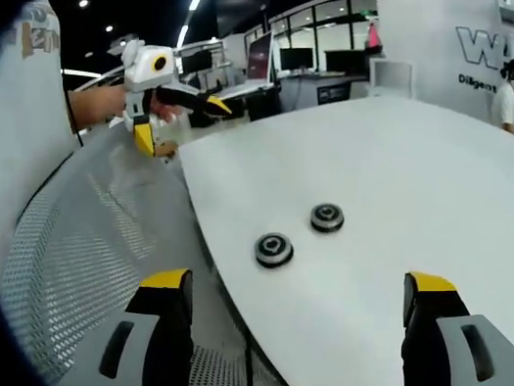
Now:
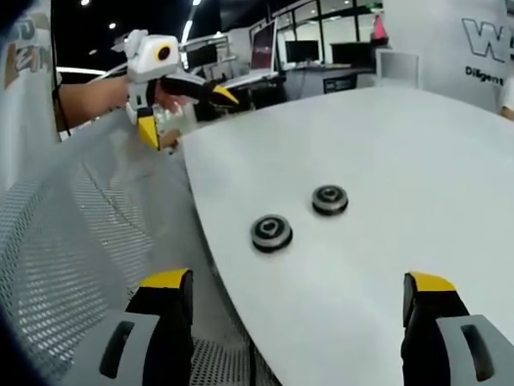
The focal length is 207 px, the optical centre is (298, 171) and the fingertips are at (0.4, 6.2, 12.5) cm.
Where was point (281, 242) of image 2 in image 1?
[283, 258]
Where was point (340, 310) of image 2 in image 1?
[340, 320]
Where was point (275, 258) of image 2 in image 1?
[278, 273]
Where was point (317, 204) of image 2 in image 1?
[315, 222]
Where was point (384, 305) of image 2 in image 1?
[381, 317]
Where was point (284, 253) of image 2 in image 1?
[286, 268]
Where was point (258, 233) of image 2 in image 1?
[262, 250]
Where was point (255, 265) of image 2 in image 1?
[259, 279]
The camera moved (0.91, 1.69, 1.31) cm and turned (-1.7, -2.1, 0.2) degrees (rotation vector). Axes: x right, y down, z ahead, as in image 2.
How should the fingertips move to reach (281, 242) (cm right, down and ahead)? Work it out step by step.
In image 1: (283, 258)
Lens distortion: small
Without the rotation = (283, 258) rotated by (1.7, 2.1, -0.2) degrees = (291, 251)
Disparity in x = 291 - 281 = 10 px
Pixels from centre = 291 - 298 = -7 px
Depth = (focal length * move right - pixels from centre * move ahead) / disparity = (207 * 0.91 - (-7) * 1.31) / 10 = (188.37 - (-9.17)) / 10 = 197.54 / 10 = 19.8 cm
Right of the camera ≈ -1.6 cm
Down from the camera ≈ 7.0 cm
From the fingertips = (right, down, depth) - fingertips = (-1.6, 7.0, 19.8) - (0.4, 6.2, 12.5) = (-2.0, 0.8, 7.3) cm
If I closed now, would that point be between the fingertips? no
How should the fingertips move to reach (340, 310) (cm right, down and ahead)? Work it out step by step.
In image 1: (340, 320)
Lens distortion: too large to triangulate
Depth by eye ≈ 14.2 cm
Right of the camera ≈ 3.5 cm
Down from the camera ≈ 11.5 cm
From the fingertips = (right, down, depth) - fingertips = (3.5, 11.5, 14.2) - (0.4, 6.2, 12.5) = (3.1, 5.3, 1.7) cm
If I closed now, would that point be between the fingertips? no
